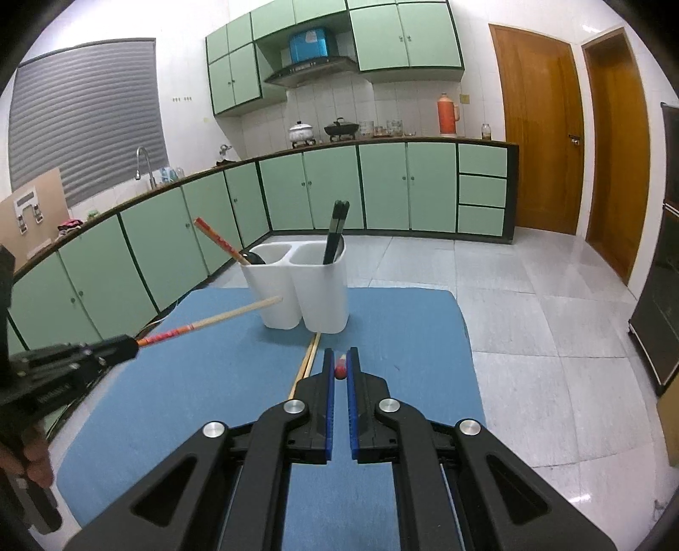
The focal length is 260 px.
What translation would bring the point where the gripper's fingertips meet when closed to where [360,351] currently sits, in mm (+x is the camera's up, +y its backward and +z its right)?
(-51, -231, 28)

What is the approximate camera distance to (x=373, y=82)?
1.793 metres

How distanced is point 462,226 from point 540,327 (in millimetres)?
1073

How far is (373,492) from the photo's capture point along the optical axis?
0.190 m

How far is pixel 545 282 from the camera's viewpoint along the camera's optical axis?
1.241 m

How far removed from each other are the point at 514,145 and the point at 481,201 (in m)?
0.522

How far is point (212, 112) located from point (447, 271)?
2.663 m

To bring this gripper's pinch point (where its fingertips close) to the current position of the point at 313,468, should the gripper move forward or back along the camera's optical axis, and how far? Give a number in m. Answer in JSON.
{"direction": "forward", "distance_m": 0.089}

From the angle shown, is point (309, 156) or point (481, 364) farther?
point (309, 156)

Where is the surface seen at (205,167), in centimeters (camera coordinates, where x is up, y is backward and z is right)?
(119.5, -210.8, -131.5)

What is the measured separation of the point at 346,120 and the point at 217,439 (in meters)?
2.637

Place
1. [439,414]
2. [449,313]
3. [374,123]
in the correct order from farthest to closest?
[374,123] → [449,313] → [439,414]

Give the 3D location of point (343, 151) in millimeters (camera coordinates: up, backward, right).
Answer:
(1060, -1811, 32)

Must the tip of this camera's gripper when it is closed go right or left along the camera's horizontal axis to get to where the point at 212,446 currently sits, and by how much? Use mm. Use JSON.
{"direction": "left", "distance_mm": 36}

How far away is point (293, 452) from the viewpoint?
0.062 metres

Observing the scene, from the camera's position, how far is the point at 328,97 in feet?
6.645

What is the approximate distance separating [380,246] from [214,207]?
128.3 centimetres

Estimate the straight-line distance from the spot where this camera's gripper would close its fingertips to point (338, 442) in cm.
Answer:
17.0

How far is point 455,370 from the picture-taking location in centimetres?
30.3

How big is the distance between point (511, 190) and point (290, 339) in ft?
6.211

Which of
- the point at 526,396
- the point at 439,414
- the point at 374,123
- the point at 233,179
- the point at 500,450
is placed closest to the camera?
the point at 500,450

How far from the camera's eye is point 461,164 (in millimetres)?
1549

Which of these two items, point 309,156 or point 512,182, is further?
point 309,156

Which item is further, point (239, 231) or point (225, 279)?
point (239, 231)

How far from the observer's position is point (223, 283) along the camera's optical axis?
1723mm

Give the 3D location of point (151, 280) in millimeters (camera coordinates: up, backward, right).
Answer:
(53, -1295, -1153)

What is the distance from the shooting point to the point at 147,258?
1.252 metres
